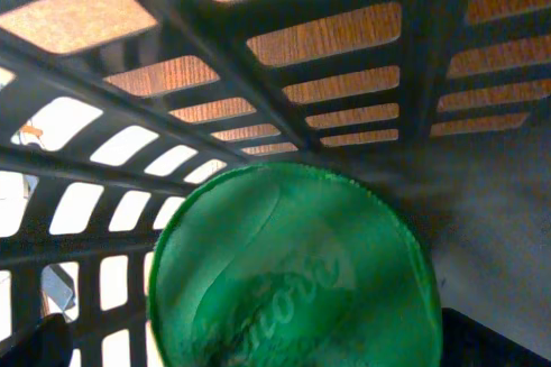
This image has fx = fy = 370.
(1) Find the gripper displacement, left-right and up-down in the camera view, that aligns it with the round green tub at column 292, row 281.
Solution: 0.4 in right, 0.9 in up
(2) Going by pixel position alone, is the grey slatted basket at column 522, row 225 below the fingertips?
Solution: no
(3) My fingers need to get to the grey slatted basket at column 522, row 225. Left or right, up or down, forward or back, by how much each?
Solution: 3.9 in right, 0.3 in up, 1.7 in forward
